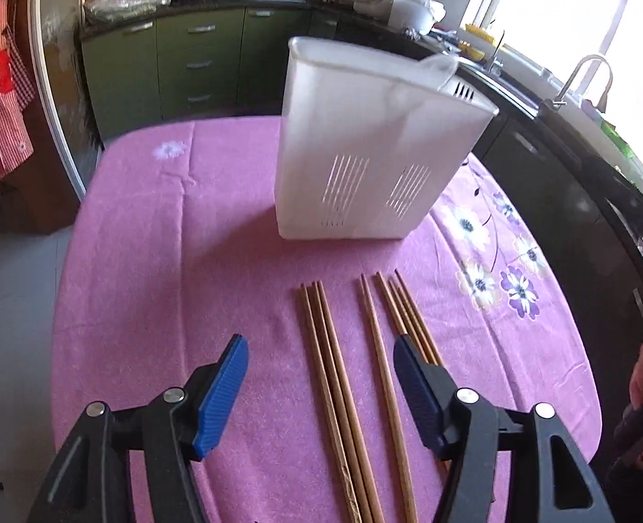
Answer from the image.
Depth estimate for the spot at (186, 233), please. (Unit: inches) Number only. 9.2
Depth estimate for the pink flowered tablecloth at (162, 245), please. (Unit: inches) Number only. 8.7
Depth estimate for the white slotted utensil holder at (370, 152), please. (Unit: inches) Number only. 6.9
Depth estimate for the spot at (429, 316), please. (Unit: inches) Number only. 9.3
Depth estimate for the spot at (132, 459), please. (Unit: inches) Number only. 4.9
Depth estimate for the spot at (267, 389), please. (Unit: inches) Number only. 7.0
